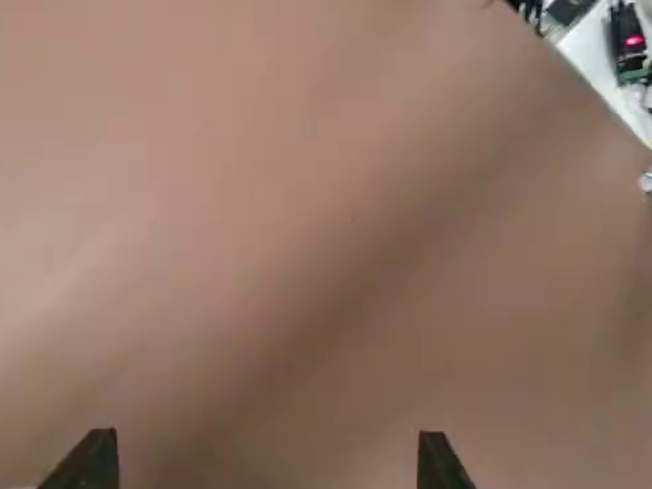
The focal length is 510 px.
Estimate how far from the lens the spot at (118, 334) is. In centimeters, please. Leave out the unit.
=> 51.6
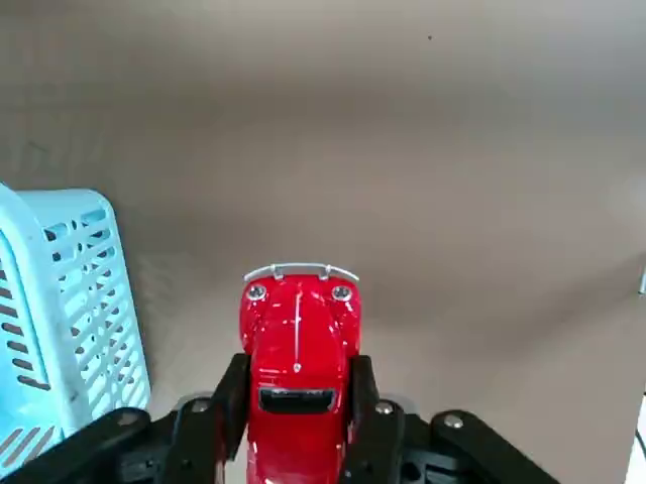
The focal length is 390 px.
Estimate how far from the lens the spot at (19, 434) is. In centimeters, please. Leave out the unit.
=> 43.2
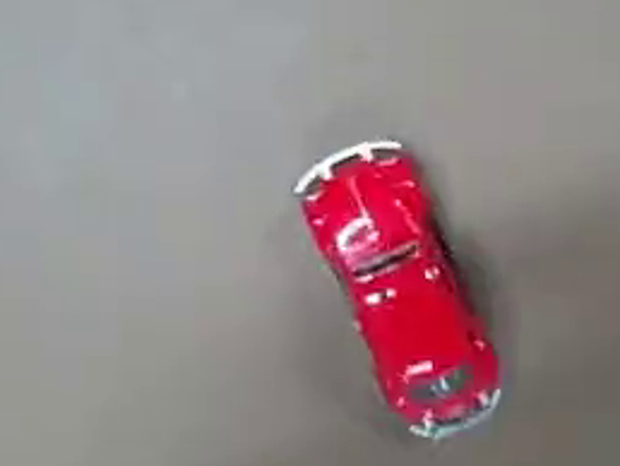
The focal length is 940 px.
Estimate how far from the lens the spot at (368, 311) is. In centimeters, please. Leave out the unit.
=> 34.7
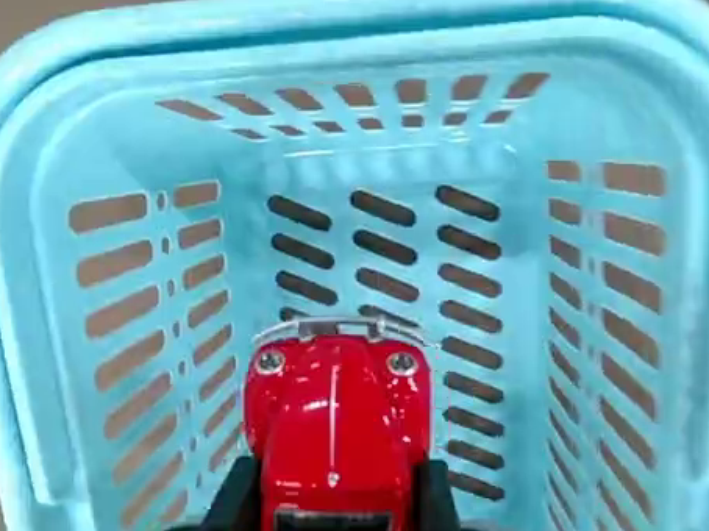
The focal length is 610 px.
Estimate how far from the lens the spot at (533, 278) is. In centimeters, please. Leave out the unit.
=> 33.6
